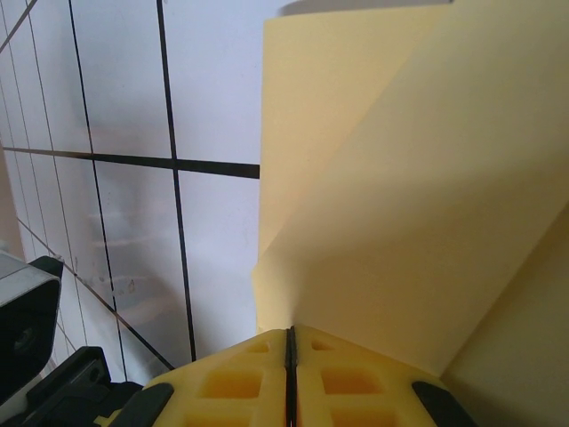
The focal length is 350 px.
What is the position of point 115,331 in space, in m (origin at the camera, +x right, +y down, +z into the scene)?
(-0.113, 0.076, 0.233)

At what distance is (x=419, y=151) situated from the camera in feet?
0.20

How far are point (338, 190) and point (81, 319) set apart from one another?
315 millimetres

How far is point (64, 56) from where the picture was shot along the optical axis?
0.675 ft

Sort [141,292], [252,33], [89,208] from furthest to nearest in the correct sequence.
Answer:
[89,208], [141,292], [252,33]

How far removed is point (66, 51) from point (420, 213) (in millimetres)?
225

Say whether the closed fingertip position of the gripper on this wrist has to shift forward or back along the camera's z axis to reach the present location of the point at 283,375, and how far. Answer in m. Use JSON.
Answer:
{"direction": "back", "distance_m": 0.027}

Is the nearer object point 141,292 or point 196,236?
point 196,236

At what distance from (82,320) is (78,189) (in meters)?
0.14

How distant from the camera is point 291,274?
0.304 ft

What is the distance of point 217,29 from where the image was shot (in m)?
0.10

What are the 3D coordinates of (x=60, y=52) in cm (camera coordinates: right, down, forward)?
(-13.4, -9.9, 20.9)

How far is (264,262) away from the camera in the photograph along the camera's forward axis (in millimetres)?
100

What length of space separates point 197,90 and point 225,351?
7.9 centimetres

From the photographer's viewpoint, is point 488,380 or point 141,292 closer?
point 488,380

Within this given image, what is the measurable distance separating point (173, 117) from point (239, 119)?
0.126 ft

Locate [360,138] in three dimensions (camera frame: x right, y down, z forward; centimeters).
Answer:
(1.5, -1.6, 7.0)

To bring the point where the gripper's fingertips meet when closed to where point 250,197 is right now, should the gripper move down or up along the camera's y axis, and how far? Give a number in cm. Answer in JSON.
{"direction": "up", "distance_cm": 4.0}

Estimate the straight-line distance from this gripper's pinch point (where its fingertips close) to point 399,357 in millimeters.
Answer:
30

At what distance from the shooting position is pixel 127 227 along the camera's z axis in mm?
180

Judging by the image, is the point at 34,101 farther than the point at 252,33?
Yes

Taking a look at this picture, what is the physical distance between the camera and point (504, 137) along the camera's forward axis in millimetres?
52

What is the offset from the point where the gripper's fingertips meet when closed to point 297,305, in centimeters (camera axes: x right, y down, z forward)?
(0.1, -1.1, 0.0)

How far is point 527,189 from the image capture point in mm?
52

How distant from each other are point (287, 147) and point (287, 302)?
0.04 m

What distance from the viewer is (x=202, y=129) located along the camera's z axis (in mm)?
113

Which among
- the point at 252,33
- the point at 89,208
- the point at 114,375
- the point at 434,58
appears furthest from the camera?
the point at 114,375
